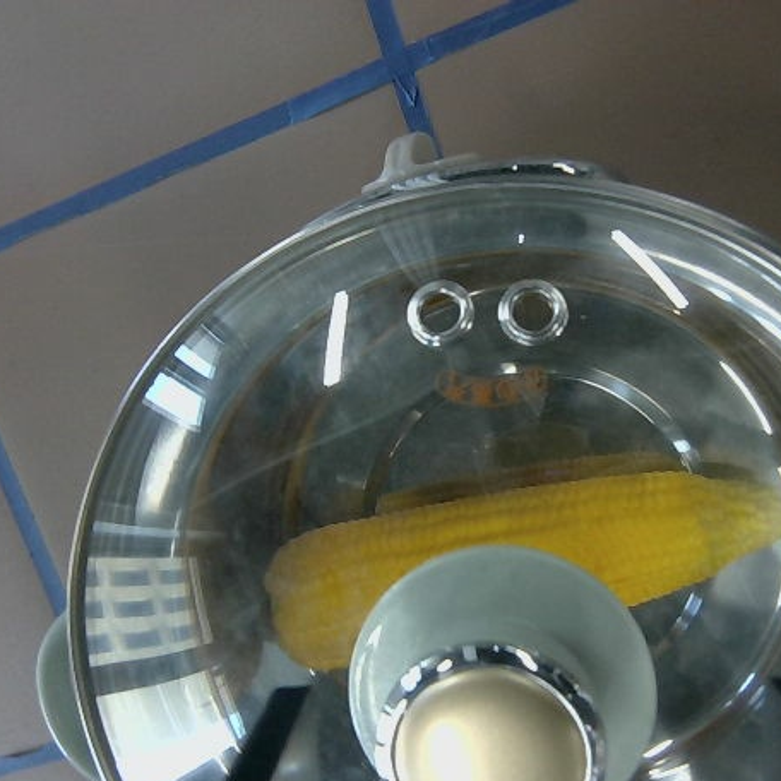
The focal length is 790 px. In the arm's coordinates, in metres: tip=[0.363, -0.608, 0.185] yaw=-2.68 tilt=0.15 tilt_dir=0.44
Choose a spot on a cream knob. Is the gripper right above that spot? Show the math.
Cream knob: pixel (480, 754)
Where the gripper would land: (534, 703)
Offset right in the image ~ -0.009 m
Offset up in the image ~ -0.003 m
Image right, in the arm's axes = (cos(yaw), sin(yaw)) = (cos(-2.68), sin(-2.68)) = (-0.895, -0.445)
Image up, in the arm's axes = (-sin(yaw), cos(yaw)) = (0.445, -0.895)
Move = offset right * image right + offset up * image up = -0.009 * (-0.895, -0.445) + (-0.003) * (0.445, -0.895) = (0.007, 0.007) m
Target = tip + move = (0.363, -0.608) + (0.007, 0.007) = (0.370, -0.601) m
Distance to move = sqrt(0.007**2 + 0.007**2) = 0.010 m
Lined up (within 0.02 m)? 0.010 < 0.02, so yes
